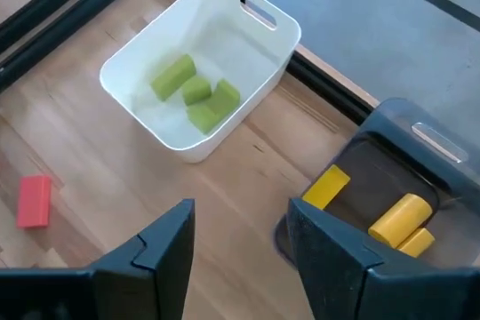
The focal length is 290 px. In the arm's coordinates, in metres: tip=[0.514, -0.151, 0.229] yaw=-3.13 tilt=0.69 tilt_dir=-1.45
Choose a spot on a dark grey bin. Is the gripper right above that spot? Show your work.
Dark grey bin: at (412, 192)
Where the gripper would land: (245, 241)
Gap right in the image ~ 0.193 m
Gap up in the image ~ 0.053 m
Image right, in the arm's axes = (cos(yaw), sin(yaw)) = (cos(-3.13), sin(-3.13)) = (-1.000, -0.012)
Image up, in the arm's axes = (-sin(yaw), cos(yaw)) = (0.012, -1.000)
Move = gap right * image right + gap up * image up = 0.193 * (-1.000, -0.012) + 0.053 * (0.012, -1.000) = (-0.192, -0.055) m
Goal = tip + move = (0.514, -0.151) + (-0.192, -0.055) = (0.322, -0.206) m
Distance to move = sqrt((-0.192)**2 + (-0.055)**2) = 0.200 m
Lined up (within 0.02 m)? 0.200 >= 0.02, so no
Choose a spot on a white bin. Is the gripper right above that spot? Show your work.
White bin: at (193, 84)
Where the gripper would land: (245, 241)
Gap right in the image ~ -0.058 m
Gap up in the image ~ 0.183 m
Image right, in the arm's axes = (cos(yaw), sin(yaw)) = (cos(-3.13), sin(-3.13)) = (-1.000, -0.012)
Image up, in the arm's axes = (-sin(yaw), cos(yaw)) = (0.012, -1.000)
Move = gap right * image right + gap up * image up = -0.058 * (-1.000, -0.012) + 0.183 * (0.012, -1.000) = (0.060, -0.182) m
Goal = tip + move = (0.514, -0.151) + (0.060, -0.182) = (0.574, -0.333) m
Distance to move = sqrt(0.060**2 + (-0.182)**2) = 0.192 m
Lined up (within 0.02 m)? 0.192 >= 0.02, so no
